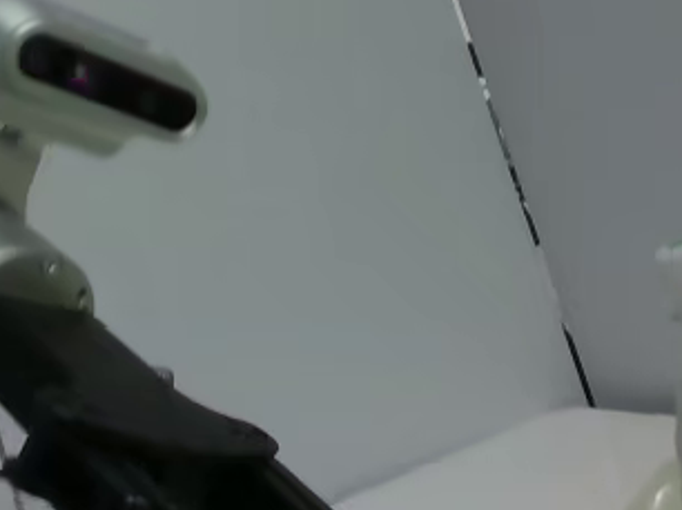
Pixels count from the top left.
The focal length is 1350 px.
[request] Distance from camera to the surface at (607, 381): does it exceed 390 mm?
[reply] Yes.
[request] Report the point-to-point distance between the surface at (524, 301) and the surface at (337, 361).
[reply] 148 mm.
[request] distance from camera to the surface at (524, 301)?
[reply] 982 mm.
